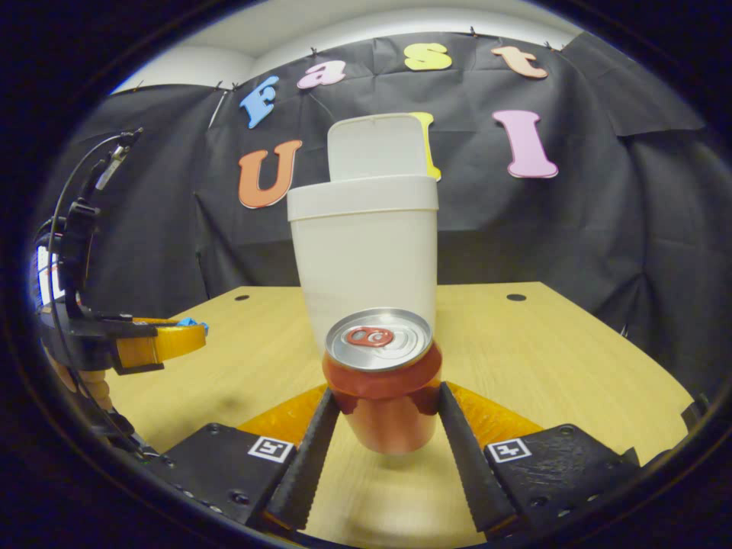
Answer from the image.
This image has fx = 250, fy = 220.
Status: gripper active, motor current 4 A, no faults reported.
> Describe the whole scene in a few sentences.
A gripper with two dark jaws holds a drink can above a light wooden table, with a white bin with its lid up just behind it. Black cloth covers the back wall, with colourful cut-out letters attached to it. Another robotic gripper with orange parts is visible on the left.
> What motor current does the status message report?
4 A
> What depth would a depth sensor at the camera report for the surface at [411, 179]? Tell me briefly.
Estimated at 25.2 centimeters.
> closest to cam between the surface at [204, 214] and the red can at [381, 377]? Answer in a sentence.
The closer one is the red can at [381, 377].
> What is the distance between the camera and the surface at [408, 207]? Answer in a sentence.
I'd estimate 26.2 centimeters.
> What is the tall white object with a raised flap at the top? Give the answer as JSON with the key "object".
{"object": "bin"}
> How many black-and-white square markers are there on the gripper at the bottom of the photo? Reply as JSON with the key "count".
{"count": 2}
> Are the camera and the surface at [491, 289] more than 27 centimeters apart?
Yep
